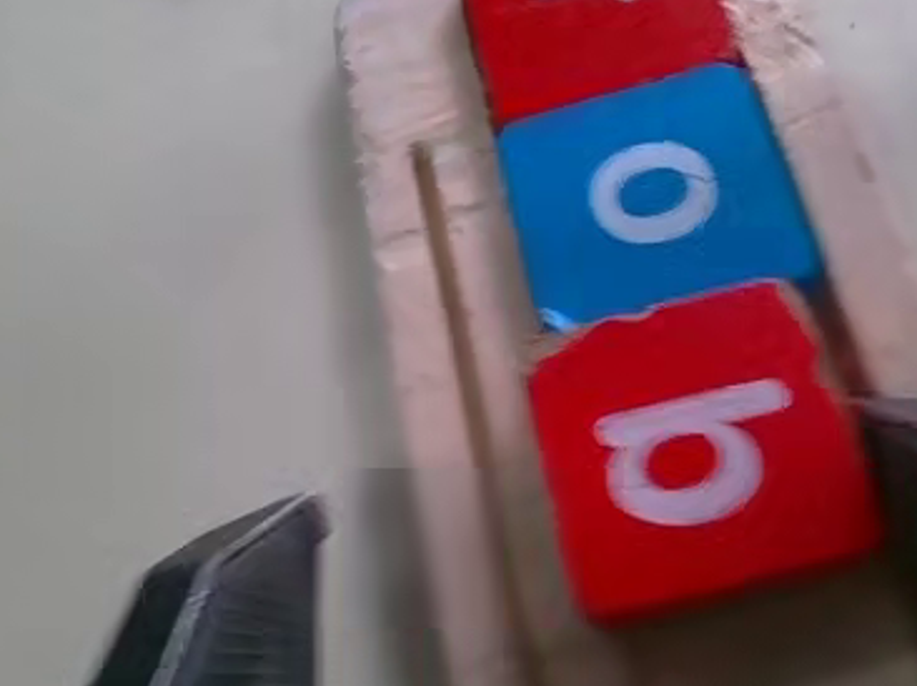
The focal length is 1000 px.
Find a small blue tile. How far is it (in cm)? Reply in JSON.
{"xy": [650, 191], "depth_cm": 11.4}
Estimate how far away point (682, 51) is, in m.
0.12
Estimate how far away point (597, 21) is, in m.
0.12
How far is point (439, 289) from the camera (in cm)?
11.9
